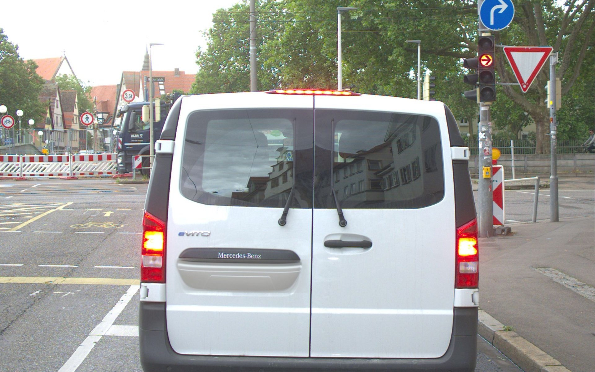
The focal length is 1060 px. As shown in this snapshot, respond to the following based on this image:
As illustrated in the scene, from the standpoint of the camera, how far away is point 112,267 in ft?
44.2

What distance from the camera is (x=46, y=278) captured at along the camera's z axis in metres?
12.2

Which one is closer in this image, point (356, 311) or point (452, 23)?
point (356, 311)

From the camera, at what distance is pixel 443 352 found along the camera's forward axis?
5.46 meters

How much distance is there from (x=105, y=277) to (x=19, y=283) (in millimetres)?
1068

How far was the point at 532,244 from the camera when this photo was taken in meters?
16.6

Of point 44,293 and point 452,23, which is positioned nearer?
point 44,293

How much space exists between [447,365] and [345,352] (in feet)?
1.75

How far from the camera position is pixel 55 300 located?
35.4 feet

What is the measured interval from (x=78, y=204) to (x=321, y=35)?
24020mm

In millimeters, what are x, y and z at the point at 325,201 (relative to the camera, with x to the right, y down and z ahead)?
(154, 96, 5465)

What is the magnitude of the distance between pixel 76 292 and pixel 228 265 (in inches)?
246

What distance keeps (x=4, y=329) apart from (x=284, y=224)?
4483 mm

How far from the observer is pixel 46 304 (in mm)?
10535

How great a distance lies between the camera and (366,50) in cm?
4478

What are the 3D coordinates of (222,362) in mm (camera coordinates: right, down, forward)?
(-378, 919, 5447)

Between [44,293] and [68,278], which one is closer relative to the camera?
[44,293]

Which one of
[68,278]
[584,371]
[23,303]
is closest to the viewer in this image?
[584,371]

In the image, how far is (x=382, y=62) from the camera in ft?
179

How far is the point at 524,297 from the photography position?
10.7m

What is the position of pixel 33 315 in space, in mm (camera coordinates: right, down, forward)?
(-2422, 1220, 9829)

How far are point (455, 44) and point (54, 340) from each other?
138 feet

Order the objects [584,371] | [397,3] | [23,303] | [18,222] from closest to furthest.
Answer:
[584,371], [23,303], [18,222], [397,3]
